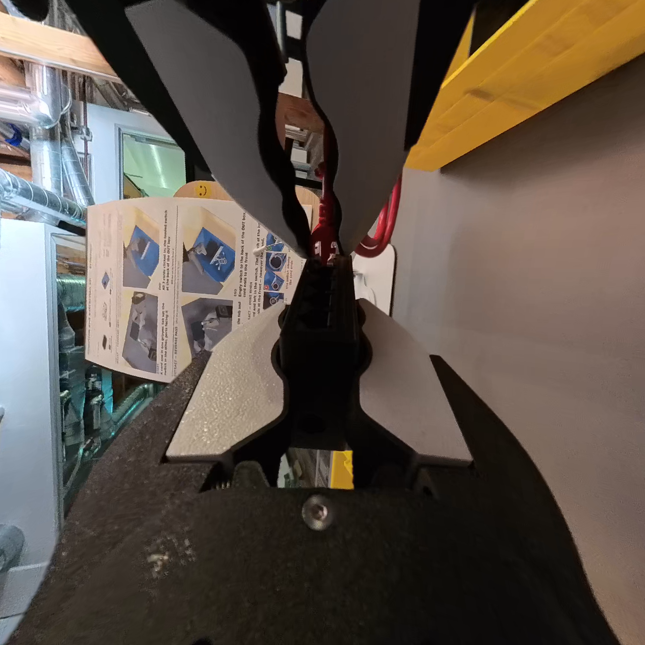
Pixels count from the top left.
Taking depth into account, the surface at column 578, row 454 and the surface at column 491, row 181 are 25.1 centimeters apart.
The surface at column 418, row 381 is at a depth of 8.3 centimeters.
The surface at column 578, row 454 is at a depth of 19.6 centimeters.
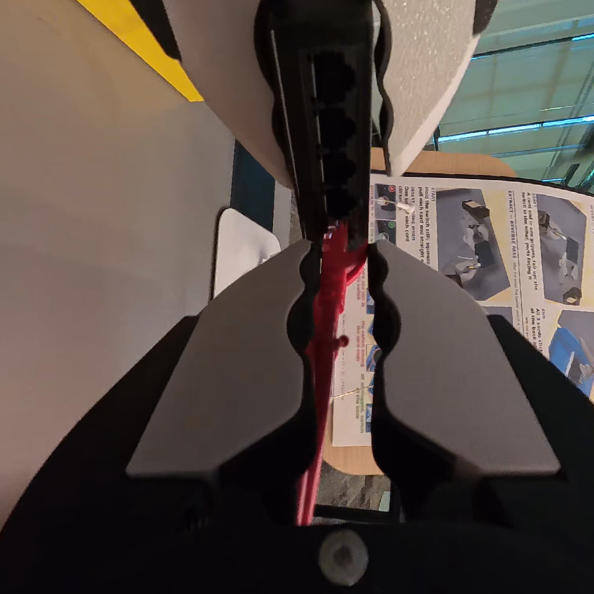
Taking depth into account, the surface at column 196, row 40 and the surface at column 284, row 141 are 3.5 centimeters apart.
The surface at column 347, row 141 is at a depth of 11.1 centimeters.
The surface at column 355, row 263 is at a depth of 13.5 centimeters.
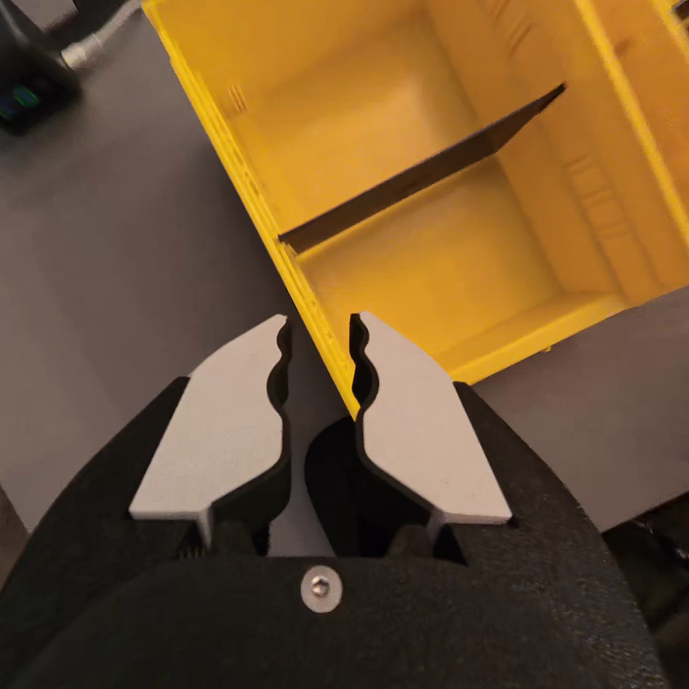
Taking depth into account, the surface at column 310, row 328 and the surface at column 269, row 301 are 11.1 centimeters apart.
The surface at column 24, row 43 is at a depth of 22.9 centimeters.
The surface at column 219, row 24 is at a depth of 21.7 centimeters.
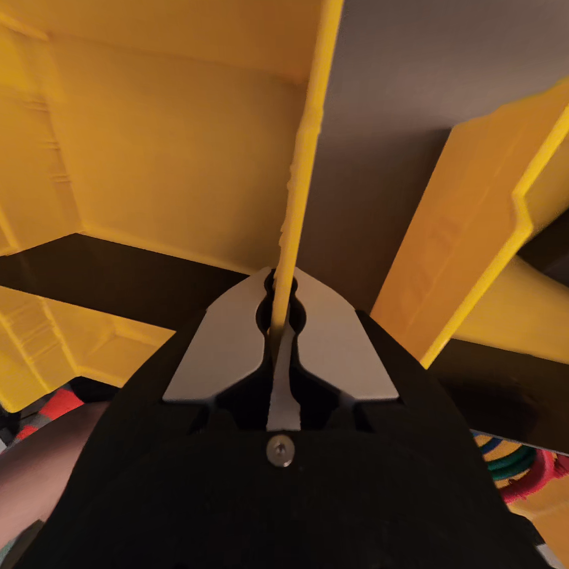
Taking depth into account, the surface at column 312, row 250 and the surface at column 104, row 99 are 17.1 centimeters apart.
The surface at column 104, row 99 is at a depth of 15.7 centimeters.
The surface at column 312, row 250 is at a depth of 18.3 centimeters.
